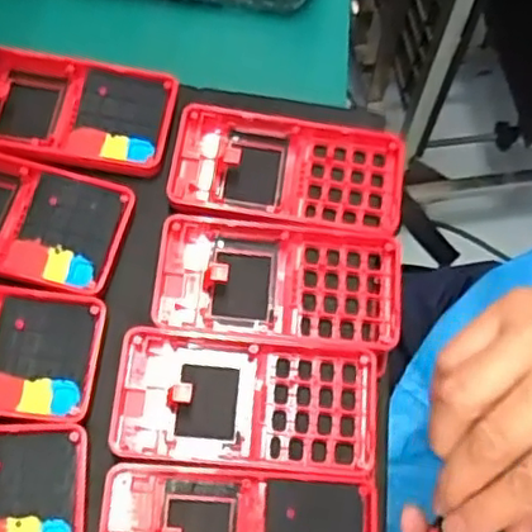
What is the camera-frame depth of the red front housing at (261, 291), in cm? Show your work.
Edge pixels: (155, 270), (400, 302)
True span across the line of sight ≈ 12.6 cm
Span in the image = √((400 − 155)² + (302 − 270)²) = 247 px
Focal length ≈ 740 px
Depth = focal length × true span / span in the image = 740 × 12.6 / 247 = 37.7 cm
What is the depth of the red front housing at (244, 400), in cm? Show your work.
Edge pixels: (114, 393), (378, 414)
True span across the line of sight ≈ 12.7 cm
Span in the image = √((378 − 114)² + (414 − 393)²) = 265 px
Depth = focal length × true span / span in the image = 740 × 12.7 / 265 = 35.5 cm
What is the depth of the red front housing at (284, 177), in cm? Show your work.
Edge pixels: (172, 154), (403, 187)
True span across the line of sight ≈ 12.6 cm
Span in the image = √((403 − 172)² + (187 − 154)²) = 233 px
Depth = focal length × true span / span in the image = 740 × 12.6 / 233 = 40.0 cm
